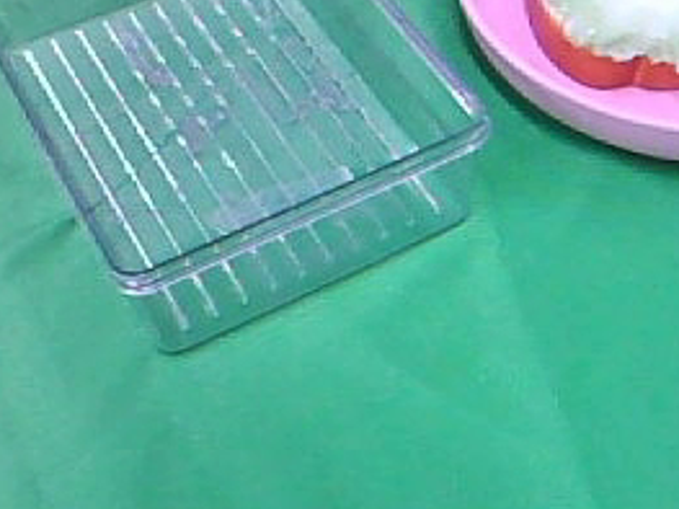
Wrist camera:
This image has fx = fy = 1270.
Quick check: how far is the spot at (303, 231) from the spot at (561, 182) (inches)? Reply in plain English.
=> Measured in 3D, the distance from the spot at (303, 231) to the spot at (561, 182) is 4.2 inches.
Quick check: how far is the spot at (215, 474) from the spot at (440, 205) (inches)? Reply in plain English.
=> Measured in 3D, the distance from the spot at (215, 474) to the spot at (440, 205) is 4.7 inches.
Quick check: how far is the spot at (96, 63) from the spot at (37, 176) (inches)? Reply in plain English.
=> Measured in 3D, the distance from the spot at (96, 63) to the spot at (37, 176) is 2.4 inches.
